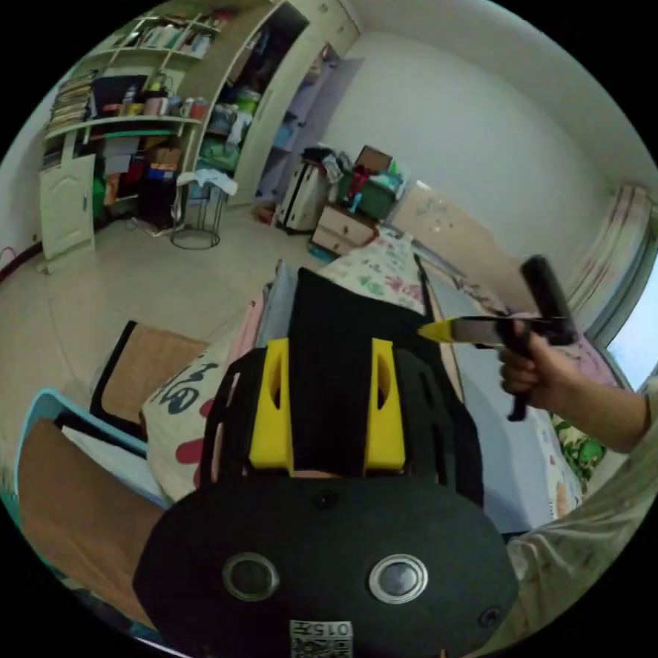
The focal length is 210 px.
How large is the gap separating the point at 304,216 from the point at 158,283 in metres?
1.74

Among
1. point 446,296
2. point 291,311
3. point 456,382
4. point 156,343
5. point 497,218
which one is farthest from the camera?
point 497,218

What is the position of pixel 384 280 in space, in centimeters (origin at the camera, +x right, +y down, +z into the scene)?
(23.0, -20.1, 83.6)

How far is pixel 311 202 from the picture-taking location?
212.7 cm

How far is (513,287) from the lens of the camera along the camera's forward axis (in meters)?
1.89

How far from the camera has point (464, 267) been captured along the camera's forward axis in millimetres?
2063

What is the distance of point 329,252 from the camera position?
211.0cm

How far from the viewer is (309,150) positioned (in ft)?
5.67

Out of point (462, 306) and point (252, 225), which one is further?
point (252, 225)

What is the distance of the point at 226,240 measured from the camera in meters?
1.79

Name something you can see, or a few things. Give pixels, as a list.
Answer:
- black t-shirt (335,306)
- window (647,321)
- wire stool (198,210)
- brown chair (68,507)

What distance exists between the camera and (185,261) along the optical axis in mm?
1365

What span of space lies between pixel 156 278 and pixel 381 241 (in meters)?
1.69

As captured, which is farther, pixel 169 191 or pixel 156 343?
pixel 169 191

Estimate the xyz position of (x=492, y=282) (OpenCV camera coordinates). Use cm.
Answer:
(193.9, -56.9, 198.2)

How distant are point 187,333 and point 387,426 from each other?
120.1 cm

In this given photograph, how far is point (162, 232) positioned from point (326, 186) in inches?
69.25

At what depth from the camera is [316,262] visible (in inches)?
81.66
